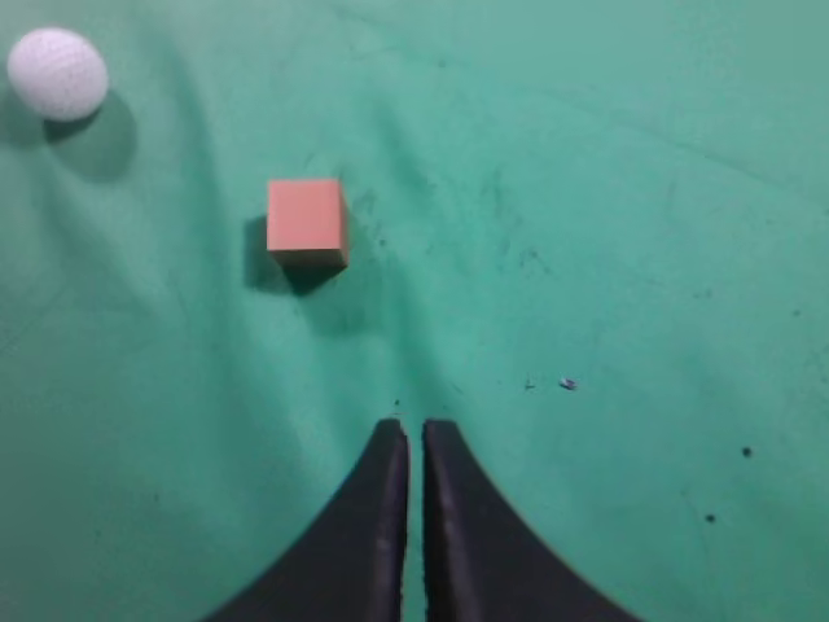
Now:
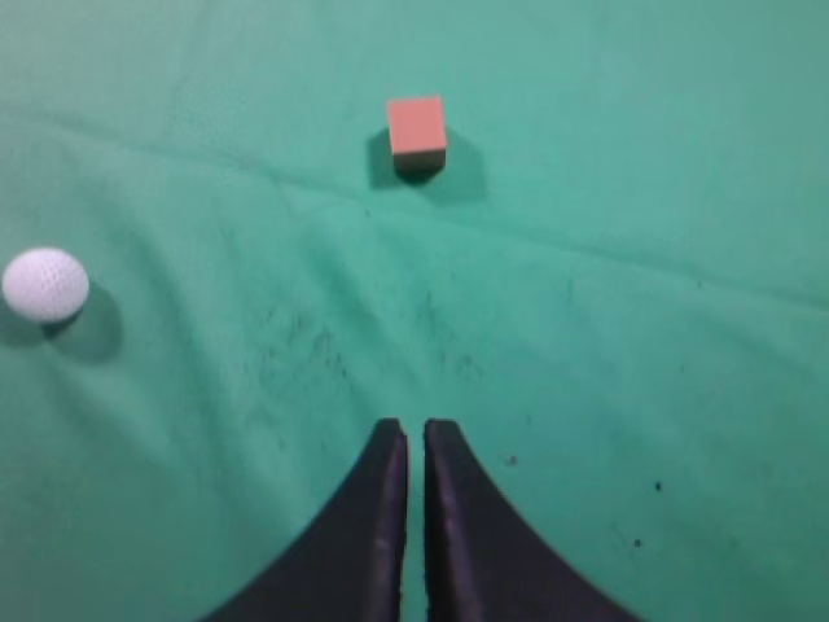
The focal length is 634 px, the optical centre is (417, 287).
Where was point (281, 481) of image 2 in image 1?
[287, 352]
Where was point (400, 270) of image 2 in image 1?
[471, 136]
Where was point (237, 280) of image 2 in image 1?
[277, 115]
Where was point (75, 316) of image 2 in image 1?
[85, 122]
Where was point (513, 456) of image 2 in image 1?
[571, 381]
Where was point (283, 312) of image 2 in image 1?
[323, 161]
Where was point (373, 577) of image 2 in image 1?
on the gripper
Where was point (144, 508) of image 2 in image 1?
[122, 354]
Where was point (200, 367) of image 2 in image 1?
[216, 205]
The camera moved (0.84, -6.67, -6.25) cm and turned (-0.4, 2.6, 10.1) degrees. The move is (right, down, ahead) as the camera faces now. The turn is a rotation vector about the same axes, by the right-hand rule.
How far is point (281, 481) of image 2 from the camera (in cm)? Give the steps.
In image 1: (287, 352)
Lens distortion: small
Corrected for the turn = (287, 352) rotated by (0.4, -2.6, -10.1) degrees = (270, 373)
Disparity in y = 373 - 481 = -108 px
Pixels from centre = 373 - 287 = 86 px
Depth = (focal length * move down - pixels from centre * move ahead) / disparity = (634 * (-6.67) - 86 * (-6.25)) / (-108) = (-4228.78 - (-537.5)) / (-108) = -3691.28 / (-108) = 34.2 cm
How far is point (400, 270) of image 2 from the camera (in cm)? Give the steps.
In image 1: (471, 136)
Lens distortion: small
Corrected for the turn = (471, 136) rotated by (0.4, -2.6, -10.1) degrees = (415, 127)
Disparity in y = 127 - 270 = -143 px
Pixels from centre = 127 - 287 = -160 px
Depth = (focal length * move down - pixels from centre * move ahead) / disparity = (634 * (-6.67) - (-160) * (-6.25)) / (-143) = (-4228.78 - 1000) / (-143) = -5228.78 / (-143) = 36.6 cm
